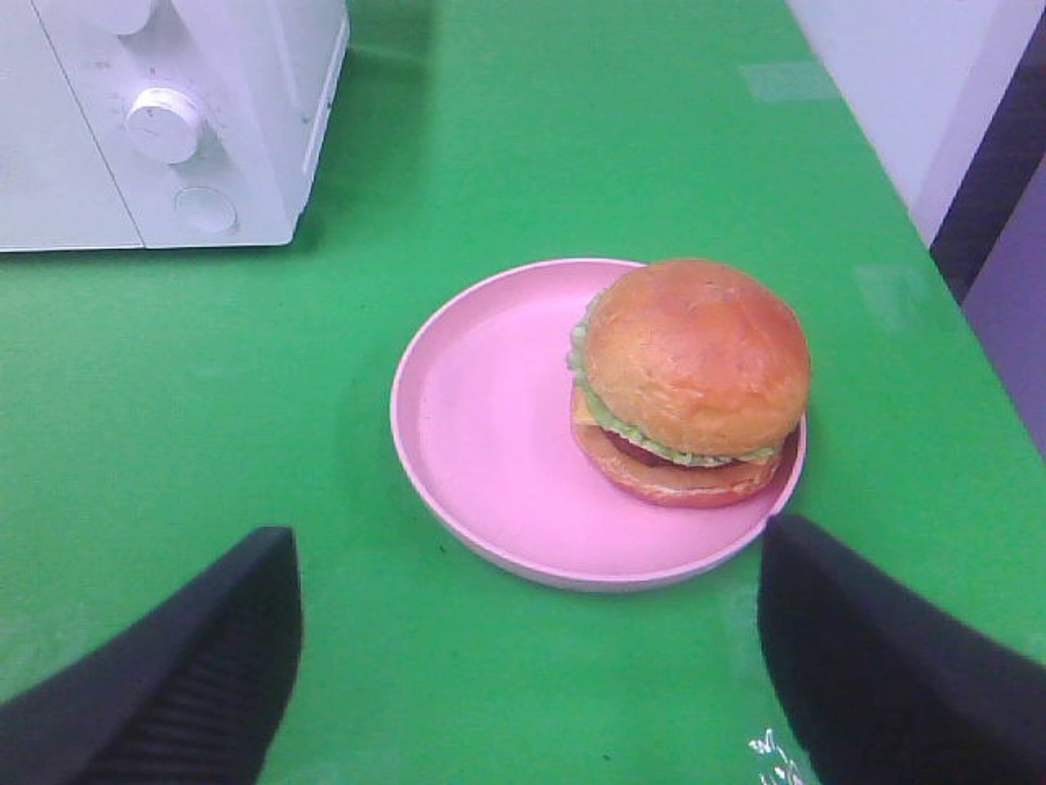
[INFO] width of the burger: 10.0cm
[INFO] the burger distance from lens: 33.0cm
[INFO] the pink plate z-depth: 41.7cm
